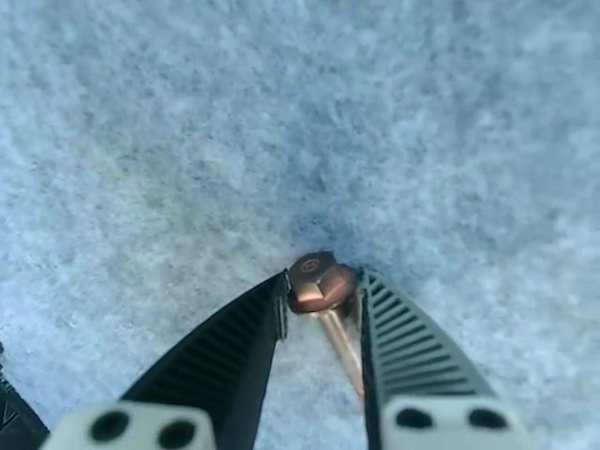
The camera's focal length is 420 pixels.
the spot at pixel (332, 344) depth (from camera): 0.122 m
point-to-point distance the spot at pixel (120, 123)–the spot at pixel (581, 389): 0.142 m
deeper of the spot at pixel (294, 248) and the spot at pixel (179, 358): The spot at pixel (294, 248)
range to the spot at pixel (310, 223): 0.114 m
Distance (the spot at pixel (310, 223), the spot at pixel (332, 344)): 0.037 m
